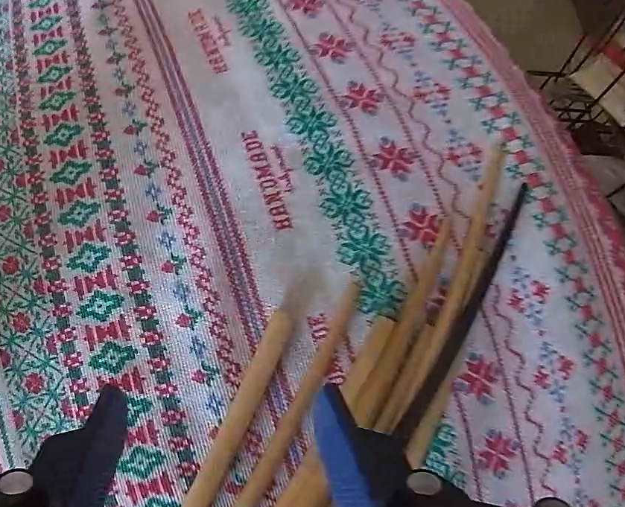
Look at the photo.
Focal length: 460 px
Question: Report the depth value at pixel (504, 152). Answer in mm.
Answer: 179 mm.

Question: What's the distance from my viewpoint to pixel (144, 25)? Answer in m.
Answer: 0.177 m.

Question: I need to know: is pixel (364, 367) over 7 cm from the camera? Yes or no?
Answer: Yes.

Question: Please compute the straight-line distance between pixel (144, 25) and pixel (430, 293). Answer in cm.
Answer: 16.3 cm.

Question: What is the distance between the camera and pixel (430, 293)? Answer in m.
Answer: 0.158 m.

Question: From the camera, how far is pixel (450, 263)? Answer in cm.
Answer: 16.3 cm.

